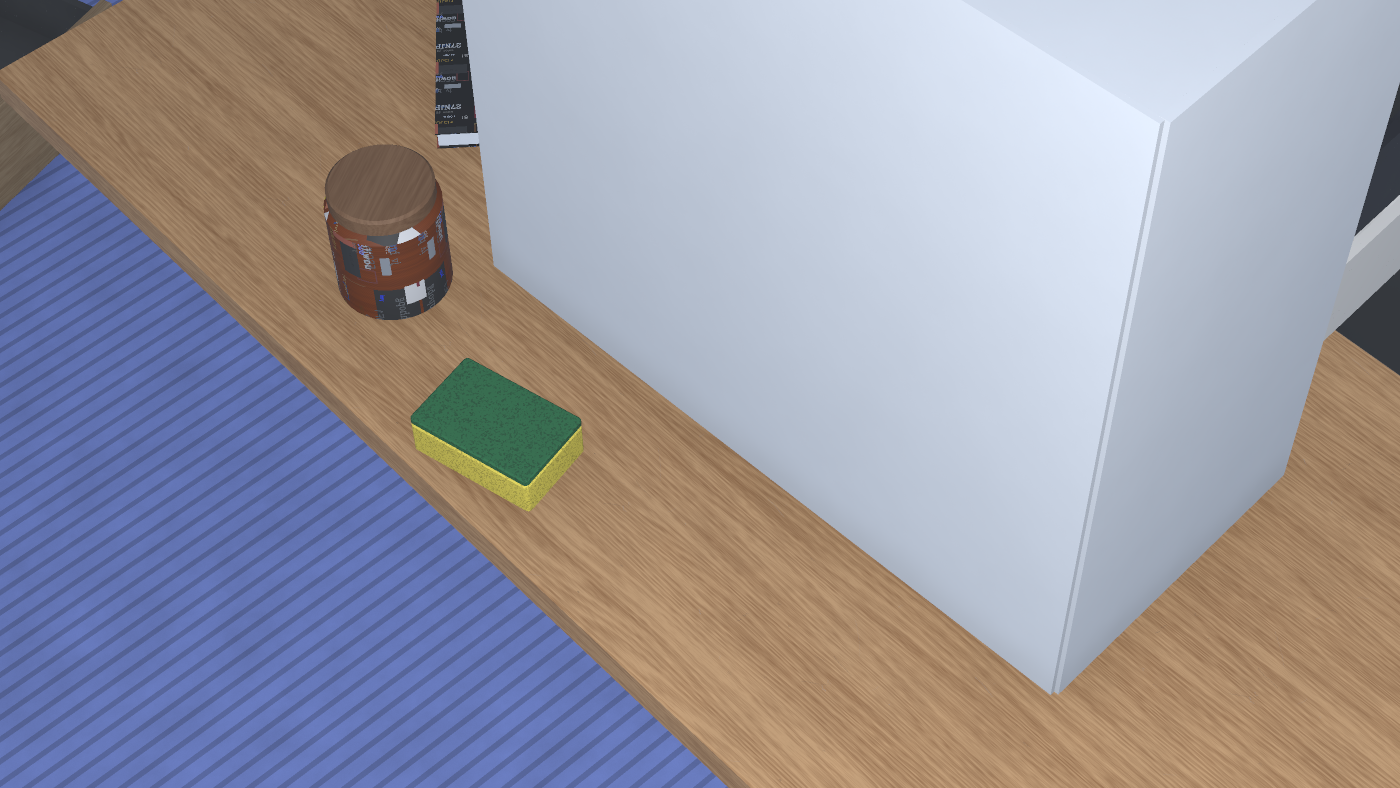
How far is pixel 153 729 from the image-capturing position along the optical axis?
2.265 m

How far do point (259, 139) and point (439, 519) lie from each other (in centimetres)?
66.1

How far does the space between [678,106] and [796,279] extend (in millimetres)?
124

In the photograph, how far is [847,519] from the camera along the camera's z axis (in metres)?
1.584

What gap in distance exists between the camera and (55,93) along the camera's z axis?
186.3 cm

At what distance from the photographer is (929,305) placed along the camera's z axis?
136.3 cm

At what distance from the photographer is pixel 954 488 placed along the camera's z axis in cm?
146.1

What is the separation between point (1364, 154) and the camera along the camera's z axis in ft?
4.487

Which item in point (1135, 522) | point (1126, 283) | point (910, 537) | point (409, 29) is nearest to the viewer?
point (1126, 283)

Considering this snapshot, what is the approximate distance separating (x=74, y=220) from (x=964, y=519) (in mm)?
1475

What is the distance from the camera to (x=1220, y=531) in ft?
5.217

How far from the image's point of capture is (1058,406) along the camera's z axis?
52.29 inches

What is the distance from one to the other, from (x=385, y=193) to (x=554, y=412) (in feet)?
0.624

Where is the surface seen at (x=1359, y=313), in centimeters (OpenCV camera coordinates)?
(50.5, -6.2, 187.6)

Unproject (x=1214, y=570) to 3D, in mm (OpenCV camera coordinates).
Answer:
(332, 114, 1581)

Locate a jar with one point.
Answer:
(387, 232)

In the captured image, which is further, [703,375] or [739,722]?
[703,375]

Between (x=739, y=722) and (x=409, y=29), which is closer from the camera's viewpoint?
(x=739, y=722)
